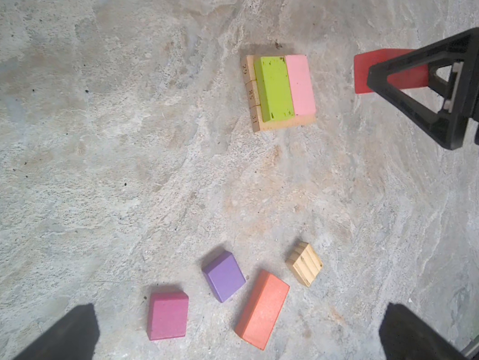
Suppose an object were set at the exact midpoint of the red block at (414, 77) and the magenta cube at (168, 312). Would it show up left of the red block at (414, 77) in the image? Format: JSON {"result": "yes"}
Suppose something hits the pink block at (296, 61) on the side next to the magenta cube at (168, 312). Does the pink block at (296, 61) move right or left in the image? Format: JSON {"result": "right"}
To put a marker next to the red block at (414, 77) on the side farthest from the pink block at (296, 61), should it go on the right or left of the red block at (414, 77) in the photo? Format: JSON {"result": "right"}
